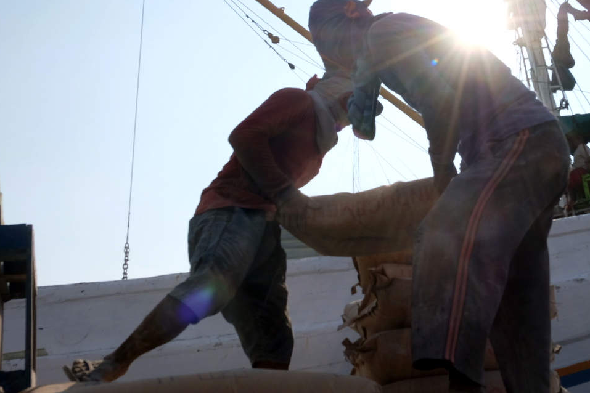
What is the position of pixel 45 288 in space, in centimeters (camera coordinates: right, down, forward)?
(-227, 84, 685)

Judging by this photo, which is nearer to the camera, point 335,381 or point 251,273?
point 335,381

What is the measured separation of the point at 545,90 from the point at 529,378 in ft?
49.2

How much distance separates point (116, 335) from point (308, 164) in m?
4.52

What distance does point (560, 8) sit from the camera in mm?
14083

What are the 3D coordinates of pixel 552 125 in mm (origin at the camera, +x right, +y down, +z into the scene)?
(722, -198, 2035)

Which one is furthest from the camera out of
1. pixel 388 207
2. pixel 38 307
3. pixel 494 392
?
pixel 38 307

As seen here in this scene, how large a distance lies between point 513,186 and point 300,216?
930mm

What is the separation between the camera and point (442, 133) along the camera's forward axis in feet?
7.00

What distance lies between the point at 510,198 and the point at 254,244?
3.55 feet

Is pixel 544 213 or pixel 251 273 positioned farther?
pixel 251 273

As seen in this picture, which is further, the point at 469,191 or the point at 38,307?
the point at 38,307

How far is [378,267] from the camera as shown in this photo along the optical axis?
132 inches

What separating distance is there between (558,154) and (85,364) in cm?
152

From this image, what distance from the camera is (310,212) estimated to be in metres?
2.64

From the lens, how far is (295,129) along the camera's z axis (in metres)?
2.87

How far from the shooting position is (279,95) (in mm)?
2863

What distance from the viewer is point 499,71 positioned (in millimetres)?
2126

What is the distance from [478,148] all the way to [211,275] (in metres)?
1.00

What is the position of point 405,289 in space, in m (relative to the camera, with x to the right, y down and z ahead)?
(0.49, 0.41, 3.25)

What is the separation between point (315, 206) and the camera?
2.64 m

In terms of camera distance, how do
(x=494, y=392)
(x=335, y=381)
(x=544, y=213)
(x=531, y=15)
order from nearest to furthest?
(x=335, y=381)
(x=544, y=213)
(x=494, y=392)
(x=531, y=15)

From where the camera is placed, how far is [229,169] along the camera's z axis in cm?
289
